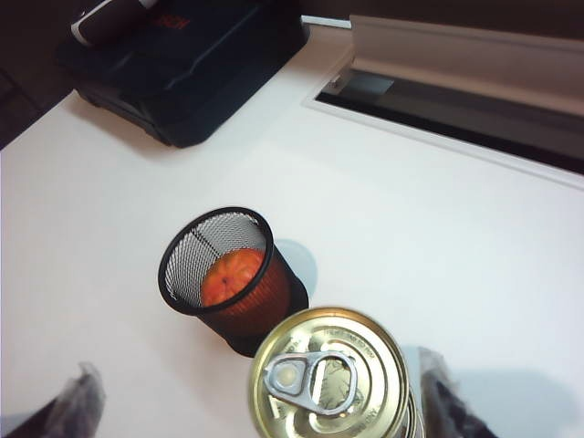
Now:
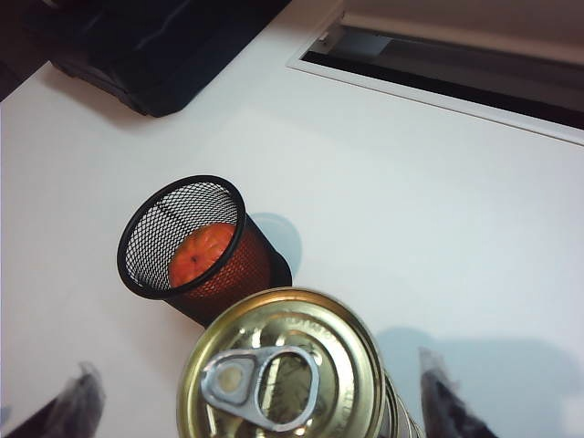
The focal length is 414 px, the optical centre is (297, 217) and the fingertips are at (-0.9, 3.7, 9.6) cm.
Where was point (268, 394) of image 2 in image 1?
[317, 387]
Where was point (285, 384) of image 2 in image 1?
[330, 380]
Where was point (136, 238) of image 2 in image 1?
[174, 261]
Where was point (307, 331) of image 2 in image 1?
[346, 340]
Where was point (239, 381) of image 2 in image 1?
[294, 378]
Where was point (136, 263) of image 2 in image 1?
[173, 283]
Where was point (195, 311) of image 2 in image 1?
[223, 327]
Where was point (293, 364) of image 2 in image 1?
[336, 365]
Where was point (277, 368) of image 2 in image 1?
[324, 368]
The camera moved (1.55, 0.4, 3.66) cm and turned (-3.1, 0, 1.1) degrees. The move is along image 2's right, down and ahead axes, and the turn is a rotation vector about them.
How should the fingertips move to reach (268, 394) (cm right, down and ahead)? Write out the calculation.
In image 1: (317, 387)
Lens distortion: small
Without the rotation = (317, 387) rotated by (3.1, 0, -1.1) degrees = (320, 361)
Disparity in x = 320 - 268 = 52 px
Pixels from centre = 320 - 297 = 23 px
Depth = (focal length * move right - pixels from centre * move ahead) / disparity = (414 * 1.55 - 23 * 3.66) / 52 = (641.7 - 84.18) / 52 = 557.52 / 52 = 10.7 cm
Right of the camera = (x - centre x) * depth / focal length = (268 - 297) * 10.7 / 414 = -0.7 cm
Down from the camera = (y - centre y) * depth / focal length = (394 - 217) * 10.7 / 414 = 4.6 cm
Offset = (right, down, depth) - fingertips = (-0.7, 4.6, 10.7) - (-0.9, 3.7, 9.6) = (0.2, 0.9, 1.1) cm
Between the fingers? maybe
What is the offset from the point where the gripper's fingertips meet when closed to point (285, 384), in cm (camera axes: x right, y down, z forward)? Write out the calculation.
In image 1: (330, 380)
Lens distortion: small
Without the rotation = (330, 380) rotated by (3.1, 0, -1.1) degrees = (332, 354)
Disparity in x = 332 - 285 = 47 px
Pixels from centre = 332 - 297 = 35 px
Depth = (focal length * move right - pixels from centre * move ahead) / disparity = (414 * 1.55 - 35 * 3.66) / 47 = (641.7 - 128.1) / 47 = 513.6 / 47 = 10.9 cm
Right of the camera = (x - centre x) * depth / focal length = (285 - 297) * 10.9 / 414 = -0.3 cm
Down from the camera = (y - centre y) * depth / focal length = (384 - 217) * 10.9 / 414 = 4.4 cm
Offset = (right, down, depth) - fingertips = (-0.3, 4.4, 10.9) - (-0.9, 3.7, 9.6) = (0.6, 0.7, 1.3) cm
Between the fingers? maybe
